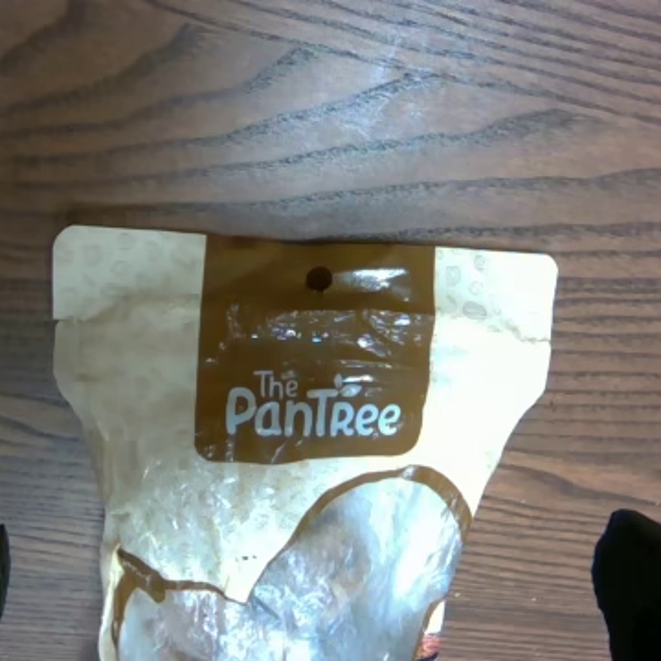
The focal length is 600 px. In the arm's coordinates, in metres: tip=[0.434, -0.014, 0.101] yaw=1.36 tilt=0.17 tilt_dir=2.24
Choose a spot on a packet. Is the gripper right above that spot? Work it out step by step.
Packet: at (302, 379)
Going straight down, the gripper lands at: (248, 359)
Offset right in the picture ≈ 0.016 m
Offset up in the picture ≈ -0.006 m
Picture right, in the arm's axes = (cos(yaw), sin(yaw)) = (cos(1.36), sin(1.36)) = (0.209, 0.978)
Picture up, in the arm's axes = (-sin(yaw), cos(yaw)) = (-0.978, 0.209)
Move = offset right * picture right + offset up * picture up = 0.016 * (0.209, 0.978) + (-0.006) * (-0.978, 0.209) = (0.009, 0.014) m
Goal = tip + move = (0.434, -0.014) + (0.009, 0.014) = (0.443, 0.000) m
Length of the move = sqrt(0.009^2 + 0.014^2) = 0.017 m
Lined up (within 0.02 m)? 0.017 < 0.02, so yes
